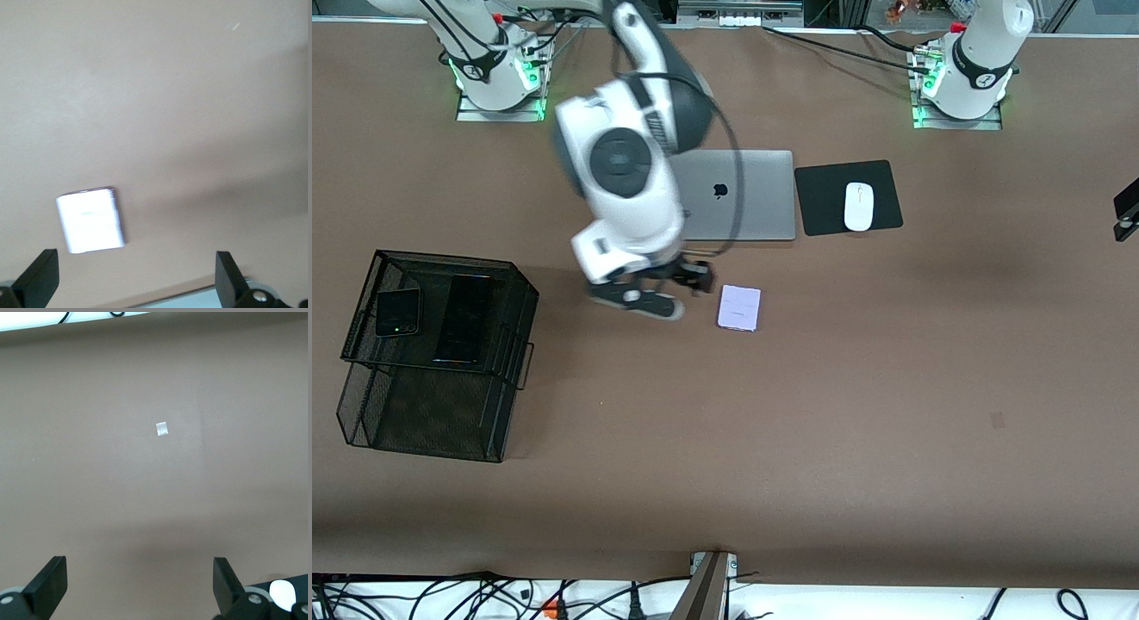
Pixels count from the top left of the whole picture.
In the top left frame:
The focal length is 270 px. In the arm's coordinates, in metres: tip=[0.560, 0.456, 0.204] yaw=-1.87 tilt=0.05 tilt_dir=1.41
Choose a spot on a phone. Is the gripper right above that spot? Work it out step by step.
Phone: at (90, 219)
Spot straight below the gripper: (154, 186)
Offset right in the image ≈ -0.091 m
Offset up in the image ≈ -0.048 m
Image right, in the arm's axes = (cos(yaw), sin(yaw)) = (cos(-1.87), sin(-1.87)) = (-0.295, -0.956)
Image up, in the arm's axes = (-sin(yaw), cos(yaw)) = (0.956, -0.295)
Move = offset right * image right + offset up * image up = -0.091 * (-0.295, -0.956) + (-0.048) * (0.956, -0.295) = (-0.019, 0.101) m
Goal = tip + move = (0.560, 0.456) + (-0.019, 0.101) = (0.541, 0.557) m
Distance to move = sqrt((-0.019)^2 + 0.101^2) = 0.103 m
Lined up (within 0.02 m)? 0.103 >= 0.02, so no
